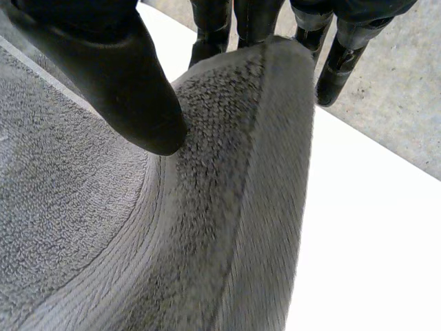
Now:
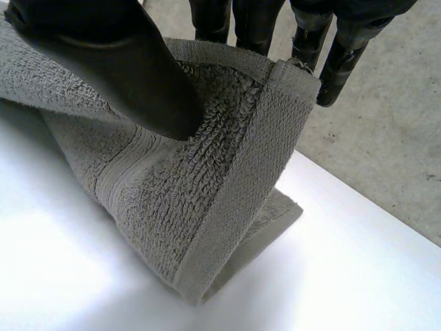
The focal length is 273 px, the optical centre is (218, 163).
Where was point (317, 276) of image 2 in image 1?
[349, 236]
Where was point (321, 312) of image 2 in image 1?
[354, 270]
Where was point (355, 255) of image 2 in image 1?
[387, 214]
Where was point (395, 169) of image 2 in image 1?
[431, 124]
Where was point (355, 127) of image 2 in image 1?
[388, 81]
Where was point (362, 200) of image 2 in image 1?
[393, 157]
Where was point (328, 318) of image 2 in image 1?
[361, 275]
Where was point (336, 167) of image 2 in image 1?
[365, 125]
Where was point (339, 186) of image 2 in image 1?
[368, 144]
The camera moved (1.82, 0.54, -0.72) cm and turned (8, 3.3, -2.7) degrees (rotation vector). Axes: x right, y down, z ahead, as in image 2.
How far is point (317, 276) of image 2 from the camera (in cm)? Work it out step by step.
In image 1: (349, 236)
Lens distortion: small
Without the rotation = (349, 236) rotated by (-8, -3.3, 2.7) degrees = (332, 282)
Parallax in x = 332 - 317 = 15 px
Pixels from centre = 332 - 218 = 114 px
Depth = (focal length × move right - pixels from centre × move ahead) / parallax = (273 × 1.82 - 114 × (-0.72)) / 15 = (496.86 - (-82.08)) / 15 = 578.94 / 15 = 38.6 cm
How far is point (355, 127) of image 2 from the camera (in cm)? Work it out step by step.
In image 1: (388, 81)
Lens distortion: small
Without the rotation = (388, 81) rotated by (-8, -3.3, 2.7) degrees = (365, 130)
Parallax in x = 365 - 355 = 10 px
Pixels from centre = 365 - 218 = 147 px
Depth = (focal length × move right - pixels from centre × move ahead) / parallax = (273 × 1.82 - 147 × (-0.72)) / 10 = (496.86 - (-105.84)) / 10 = 602.7 / 10 = 60.3 cm
